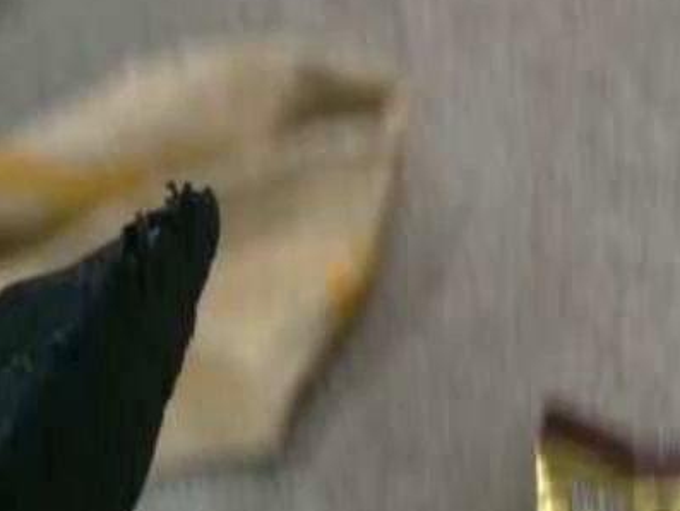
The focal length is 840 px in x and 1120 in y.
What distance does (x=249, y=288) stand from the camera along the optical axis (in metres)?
0.259

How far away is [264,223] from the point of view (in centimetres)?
26.1

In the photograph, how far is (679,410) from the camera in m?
0.242

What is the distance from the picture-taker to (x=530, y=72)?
1.101 ft

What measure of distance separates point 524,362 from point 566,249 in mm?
39

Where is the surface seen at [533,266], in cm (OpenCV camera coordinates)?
(6.8, 0.3, 28.3)

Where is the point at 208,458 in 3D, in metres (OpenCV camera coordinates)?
(-0.039, 0.047, 0.269)

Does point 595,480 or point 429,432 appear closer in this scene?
point 595,480

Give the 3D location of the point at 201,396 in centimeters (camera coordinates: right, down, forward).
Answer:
(-4.0, 3.2, 26.5)

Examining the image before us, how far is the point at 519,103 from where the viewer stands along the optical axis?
12.88 inches

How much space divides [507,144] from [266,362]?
118 millimetres

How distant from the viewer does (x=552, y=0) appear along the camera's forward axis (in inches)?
14.04

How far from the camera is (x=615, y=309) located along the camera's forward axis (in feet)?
0.873

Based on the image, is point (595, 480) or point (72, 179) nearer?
point (595, 480)

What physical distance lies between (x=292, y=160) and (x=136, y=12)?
0.593ft

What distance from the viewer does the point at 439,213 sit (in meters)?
0.305

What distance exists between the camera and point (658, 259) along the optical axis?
0.896 feet

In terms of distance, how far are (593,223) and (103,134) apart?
0.165m

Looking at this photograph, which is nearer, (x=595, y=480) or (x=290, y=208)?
(x=595, y=480)

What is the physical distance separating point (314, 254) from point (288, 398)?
0.034 m

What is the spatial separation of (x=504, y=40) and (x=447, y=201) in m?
0.075
